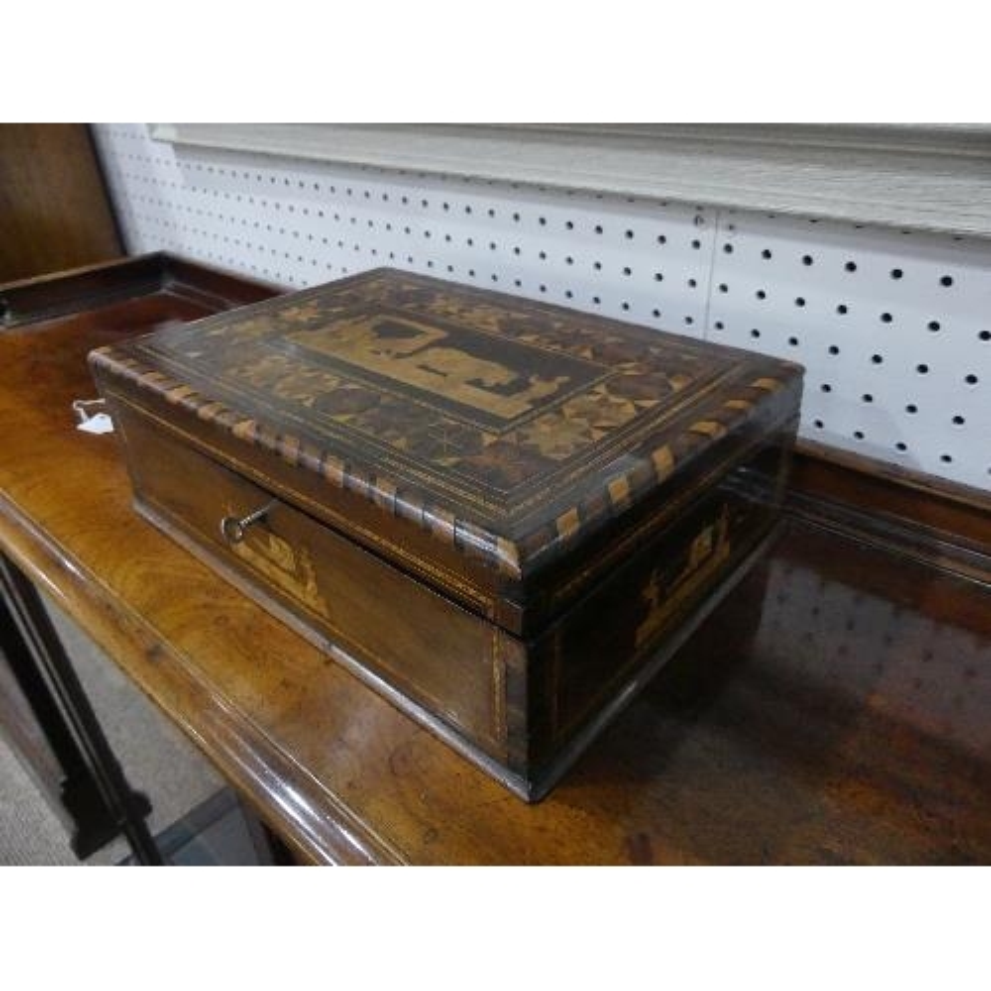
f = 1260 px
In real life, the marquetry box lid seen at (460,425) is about 370 millimeters long.
